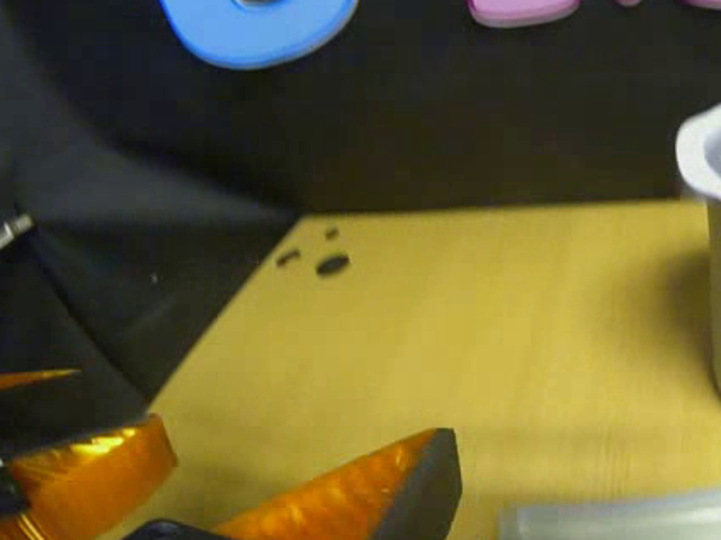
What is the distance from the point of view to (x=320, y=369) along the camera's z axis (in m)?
0.595

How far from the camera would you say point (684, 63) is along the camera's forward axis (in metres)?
0.392

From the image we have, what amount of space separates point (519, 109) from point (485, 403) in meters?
0.326

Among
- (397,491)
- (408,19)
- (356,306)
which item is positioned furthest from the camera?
(356,306)

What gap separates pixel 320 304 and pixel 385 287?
8.7cm

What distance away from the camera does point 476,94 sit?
50.8 centimetres

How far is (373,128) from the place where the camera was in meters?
0.585

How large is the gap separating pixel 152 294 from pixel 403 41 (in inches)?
23.64

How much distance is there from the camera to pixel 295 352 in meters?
0.630

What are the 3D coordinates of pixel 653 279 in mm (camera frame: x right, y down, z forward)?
(301, 16, 505)

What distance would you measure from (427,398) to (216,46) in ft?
1.557

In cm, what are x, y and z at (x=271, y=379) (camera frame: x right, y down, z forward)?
(-10.9, 13.8, 60.8)

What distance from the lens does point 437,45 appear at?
1.576ft

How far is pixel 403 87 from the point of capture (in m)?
0.533

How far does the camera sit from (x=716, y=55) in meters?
0.371

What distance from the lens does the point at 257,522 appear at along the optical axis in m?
0.108

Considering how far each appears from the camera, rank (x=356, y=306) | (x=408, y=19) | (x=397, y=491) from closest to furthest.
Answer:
(x=397, y=491), (x=408, y=19), (x=356, y=306)

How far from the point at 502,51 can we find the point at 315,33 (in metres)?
0.194

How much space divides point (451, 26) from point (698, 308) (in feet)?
1.300

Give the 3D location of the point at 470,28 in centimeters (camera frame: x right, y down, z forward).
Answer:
(8.7, -25.3, 45.3)

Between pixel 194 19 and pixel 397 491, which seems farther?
pixel 194 19

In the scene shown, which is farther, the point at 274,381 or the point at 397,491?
the point at 274,381
